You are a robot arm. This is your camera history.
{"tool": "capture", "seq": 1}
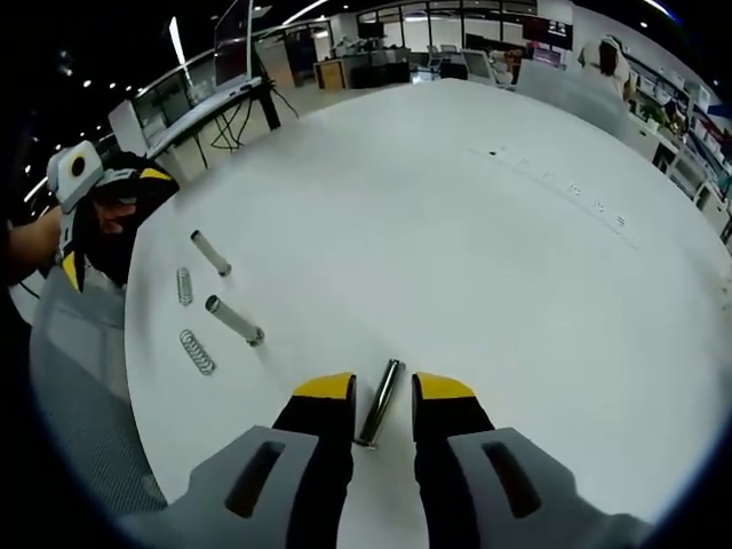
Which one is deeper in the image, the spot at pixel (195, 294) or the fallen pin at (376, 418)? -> the spot at pixel (195, 294)
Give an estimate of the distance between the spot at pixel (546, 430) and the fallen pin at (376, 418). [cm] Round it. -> 11 cm
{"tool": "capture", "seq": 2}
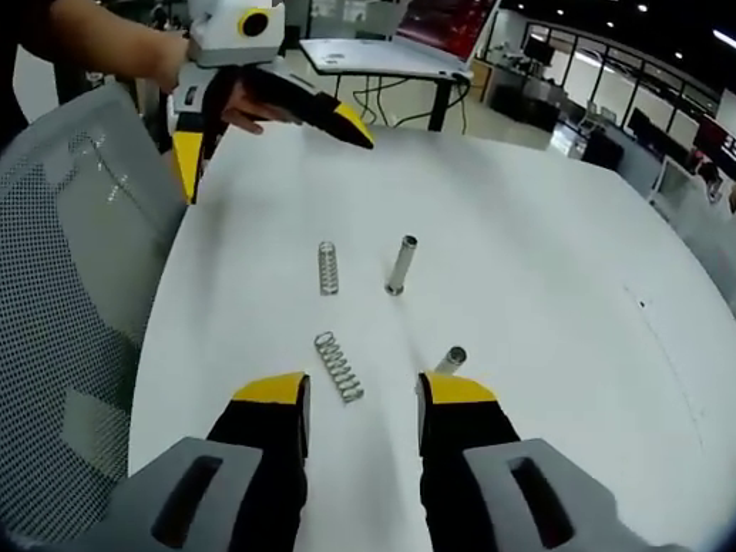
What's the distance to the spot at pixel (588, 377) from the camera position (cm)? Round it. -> 22 cm
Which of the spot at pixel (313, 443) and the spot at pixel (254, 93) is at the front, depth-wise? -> the spot at pixel (313, 443)
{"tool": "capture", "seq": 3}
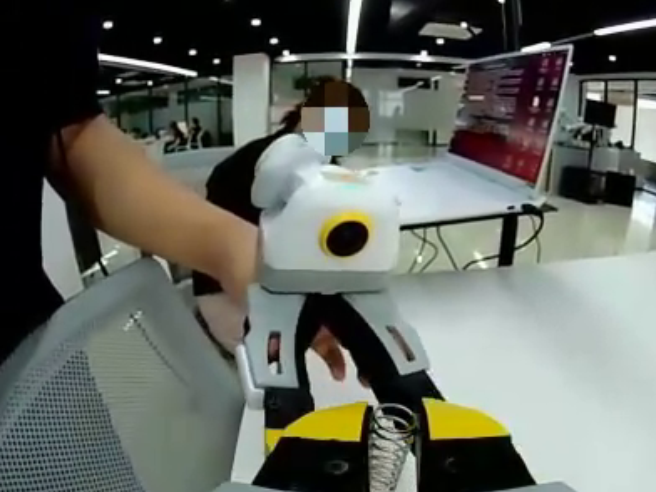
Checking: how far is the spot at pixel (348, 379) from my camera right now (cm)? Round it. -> 37 cm
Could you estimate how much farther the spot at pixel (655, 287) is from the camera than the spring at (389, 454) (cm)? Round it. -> 34 cm
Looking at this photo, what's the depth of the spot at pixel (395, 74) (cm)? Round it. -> 519 cm
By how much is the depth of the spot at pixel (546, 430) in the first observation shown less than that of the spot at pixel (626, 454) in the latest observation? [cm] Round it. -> 9 cm
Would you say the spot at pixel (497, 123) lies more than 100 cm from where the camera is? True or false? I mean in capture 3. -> false
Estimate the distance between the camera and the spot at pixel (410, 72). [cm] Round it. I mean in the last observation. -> 512 cm
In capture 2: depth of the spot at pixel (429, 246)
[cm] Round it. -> 32 cm
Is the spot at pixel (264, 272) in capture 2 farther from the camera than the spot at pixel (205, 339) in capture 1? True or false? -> true
